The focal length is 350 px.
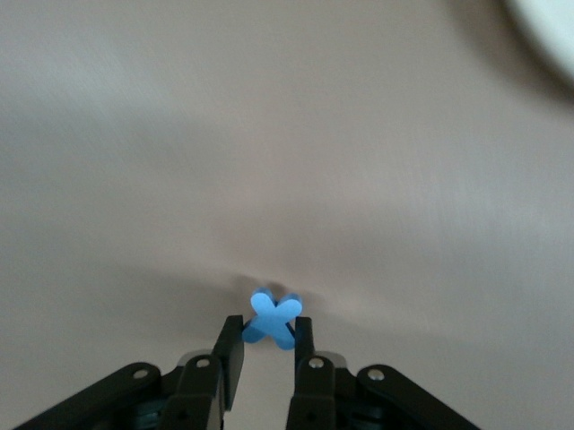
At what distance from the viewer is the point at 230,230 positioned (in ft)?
0.541

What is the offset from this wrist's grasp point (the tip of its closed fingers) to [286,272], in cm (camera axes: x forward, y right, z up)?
(0.4, 0.9, 3.6)

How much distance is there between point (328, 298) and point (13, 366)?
15.9 cm

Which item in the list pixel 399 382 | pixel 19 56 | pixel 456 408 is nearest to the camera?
pixel 399 382

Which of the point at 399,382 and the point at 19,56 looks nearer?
the point at 399,382

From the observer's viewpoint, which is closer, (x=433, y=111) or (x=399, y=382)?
(x=399, y=382)

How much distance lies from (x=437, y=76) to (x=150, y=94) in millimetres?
131

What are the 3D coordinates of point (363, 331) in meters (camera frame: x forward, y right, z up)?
(0.174, 0.037, -0.056)

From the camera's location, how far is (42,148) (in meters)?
0.157

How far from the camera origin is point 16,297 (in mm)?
166

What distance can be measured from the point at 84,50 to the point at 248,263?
0.120m

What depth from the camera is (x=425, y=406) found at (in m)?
0.095

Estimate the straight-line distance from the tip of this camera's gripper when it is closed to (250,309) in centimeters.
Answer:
2.1

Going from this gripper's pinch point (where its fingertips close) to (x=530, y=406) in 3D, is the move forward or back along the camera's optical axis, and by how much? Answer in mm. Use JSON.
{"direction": "forward", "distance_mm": 19}

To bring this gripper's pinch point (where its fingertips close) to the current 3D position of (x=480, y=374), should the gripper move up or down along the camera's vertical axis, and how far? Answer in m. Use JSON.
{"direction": "down", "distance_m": 0.019}

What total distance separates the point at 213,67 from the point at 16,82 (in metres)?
0.087

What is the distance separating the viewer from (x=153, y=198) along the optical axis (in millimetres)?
162

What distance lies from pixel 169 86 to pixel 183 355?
0.129m

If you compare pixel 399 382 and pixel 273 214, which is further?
pixel 273 214

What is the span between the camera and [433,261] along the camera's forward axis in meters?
0.171

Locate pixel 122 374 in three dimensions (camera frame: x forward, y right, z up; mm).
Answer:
(110, -53, -50)

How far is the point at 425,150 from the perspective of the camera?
16.3cm

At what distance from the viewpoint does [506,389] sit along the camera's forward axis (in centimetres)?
18.2

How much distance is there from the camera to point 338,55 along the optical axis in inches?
6.13

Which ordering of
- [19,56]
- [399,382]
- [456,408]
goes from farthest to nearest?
[456,408], [19,56], [399,382]

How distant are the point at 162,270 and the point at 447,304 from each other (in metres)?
0.142

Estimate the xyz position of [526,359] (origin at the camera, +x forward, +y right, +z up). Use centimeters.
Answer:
(18.0, 12.4, -7.4)
